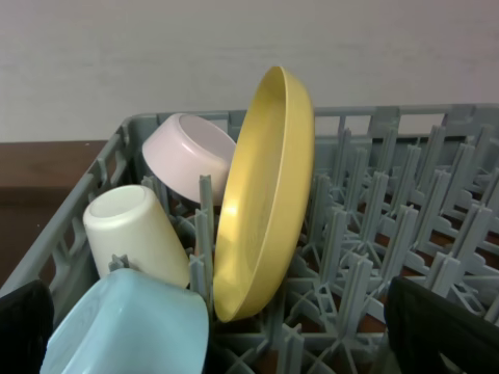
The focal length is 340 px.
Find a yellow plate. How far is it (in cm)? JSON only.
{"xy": [279, 209], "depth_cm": 16.2}
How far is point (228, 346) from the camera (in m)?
0.25
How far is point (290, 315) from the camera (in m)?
0.27
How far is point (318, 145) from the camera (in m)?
0.45
